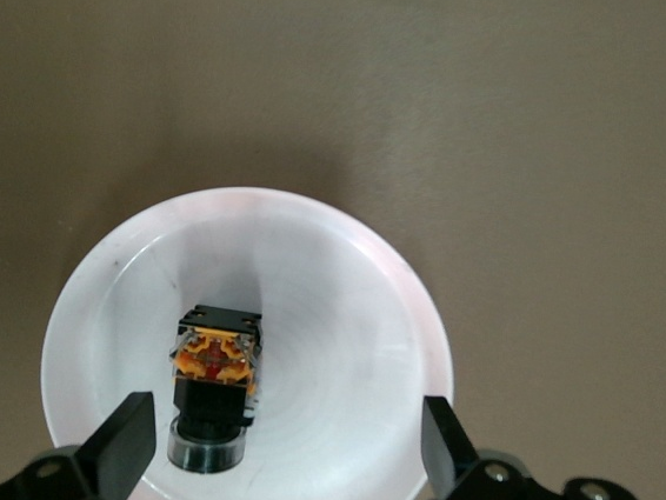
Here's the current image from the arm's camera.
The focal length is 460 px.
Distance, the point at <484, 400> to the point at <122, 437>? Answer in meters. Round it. 0.17 m
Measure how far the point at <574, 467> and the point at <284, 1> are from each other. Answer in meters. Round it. 0.27 m
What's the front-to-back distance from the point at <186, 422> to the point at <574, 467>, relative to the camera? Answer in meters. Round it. 0.04 m
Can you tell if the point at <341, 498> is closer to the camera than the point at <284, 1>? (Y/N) N
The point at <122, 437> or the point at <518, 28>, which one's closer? The point at <122, 437>
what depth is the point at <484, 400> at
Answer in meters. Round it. 0.23 m
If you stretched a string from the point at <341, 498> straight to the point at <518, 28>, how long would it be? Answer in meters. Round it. 0.24 m
